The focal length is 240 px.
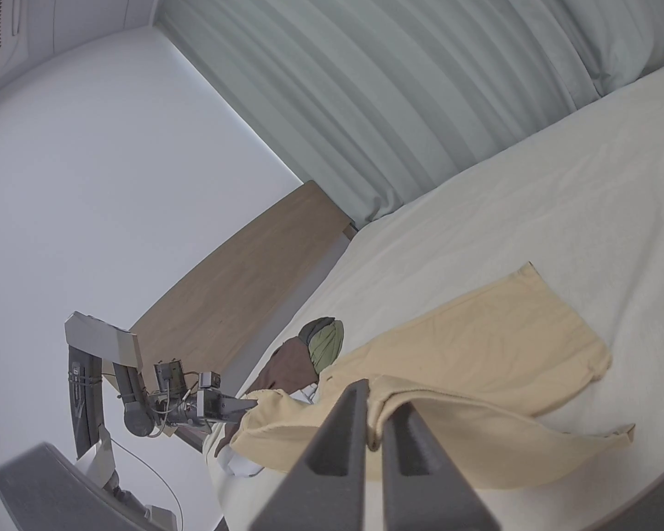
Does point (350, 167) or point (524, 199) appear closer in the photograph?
point (524, 199)

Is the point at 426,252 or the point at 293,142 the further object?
the point at 293,142

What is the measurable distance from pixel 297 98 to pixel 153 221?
99.3cm

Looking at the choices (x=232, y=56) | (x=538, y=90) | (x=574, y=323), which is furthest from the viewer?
(x=232, y=56)

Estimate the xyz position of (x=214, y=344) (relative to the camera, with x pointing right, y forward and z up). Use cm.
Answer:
(-50.5, 95.5, -33.2)

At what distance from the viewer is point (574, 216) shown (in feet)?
0.928

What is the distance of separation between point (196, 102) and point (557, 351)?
1973 mm

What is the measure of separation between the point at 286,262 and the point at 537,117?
1368mm

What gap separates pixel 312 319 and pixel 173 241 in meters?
0.786

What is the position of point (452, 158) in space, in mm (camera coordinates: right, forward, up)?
(564, 987, 516)

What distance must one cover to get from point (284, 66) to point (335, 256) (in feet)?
3.695

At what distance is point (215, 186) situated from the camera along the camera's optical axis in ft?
4.117

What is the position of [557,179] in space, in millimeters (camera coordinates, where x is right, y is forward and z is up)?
(518, 383, 204)

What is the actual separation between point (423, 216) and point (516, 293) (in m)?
0.649

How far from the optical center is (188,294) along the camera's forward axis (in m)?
0.980

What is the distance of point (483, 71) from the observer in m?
0.654

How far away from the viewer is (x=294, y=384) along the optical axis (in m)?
0.551

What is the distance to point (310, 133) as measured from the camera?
1265 mm

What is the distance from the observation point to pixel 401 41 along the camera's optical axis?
737 mm

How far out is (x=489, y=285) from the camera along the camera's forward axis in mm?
347

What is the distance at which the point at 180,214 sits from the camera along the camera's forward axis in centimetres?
112.1

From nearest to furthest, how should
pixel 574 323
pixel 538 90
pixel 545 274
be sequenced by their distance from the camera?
pixel 574 323 → pixel 545 274 → pixel 538 90
